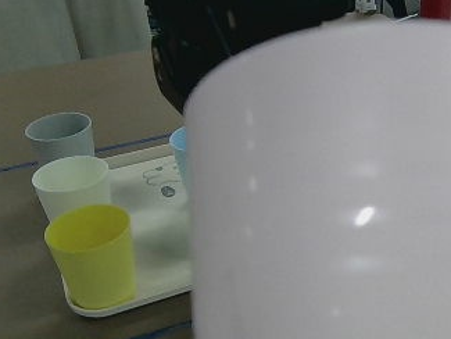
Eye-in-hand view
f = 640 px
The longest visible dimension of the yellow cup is 3.9 inches.
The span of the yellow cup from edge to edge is 2.6 inches.
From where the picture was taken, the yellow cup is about 24.4 inches away.
